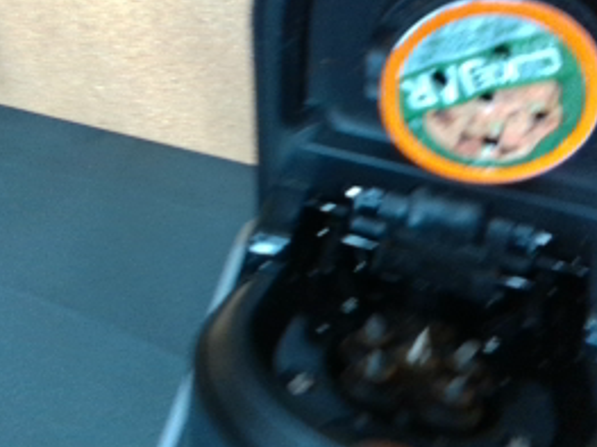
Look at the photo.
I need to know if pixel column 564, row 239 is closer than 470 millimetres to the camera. yep
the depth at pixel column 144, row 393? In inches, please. 18.5 inches
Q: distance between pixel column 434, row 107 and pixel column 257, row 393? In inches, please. 3.1 inches
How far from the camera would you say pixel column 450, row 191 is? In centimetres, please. 19.8 centimetres
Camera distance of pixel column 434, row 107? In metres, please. 0.167 metres
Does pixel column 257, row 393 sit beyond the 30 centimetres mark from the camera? nope
